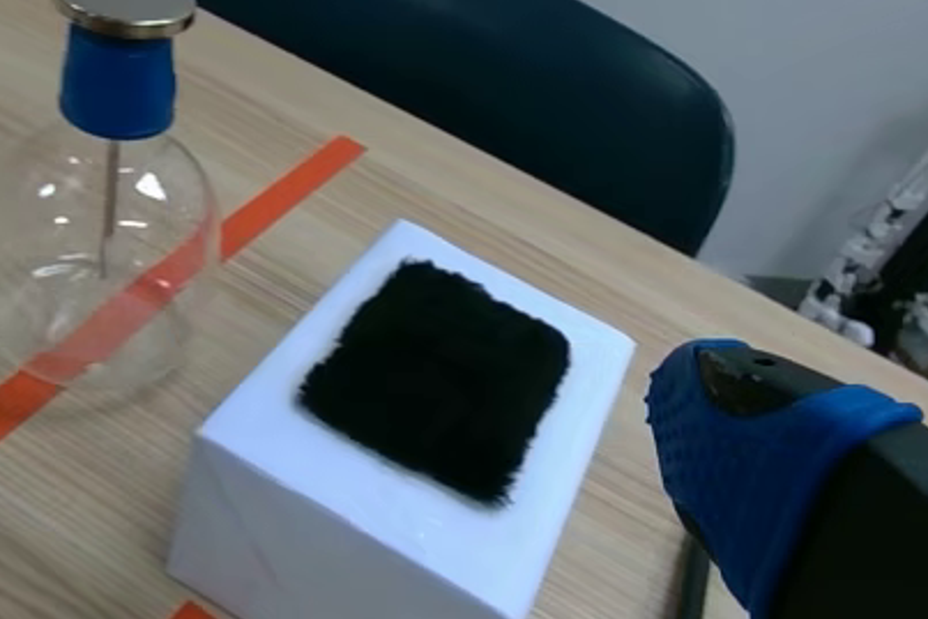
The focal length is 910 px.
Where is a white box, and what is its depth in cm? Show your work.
Position in the image: (399, 583)
Edges: (259, 366), (552, 553)
Span in pixels = √((552 − 259)² + (553 − 366)²) = 348 px
Actual span ≈ 11.0 cm
Depth = focal length × actual span ÷ span in pixels = 910 × 11.0 ÷ 348 = 28.8 cm
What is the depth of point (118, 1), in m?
0.292
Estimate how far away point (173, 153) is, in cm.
35.0
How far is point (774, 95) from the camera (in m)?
1.470
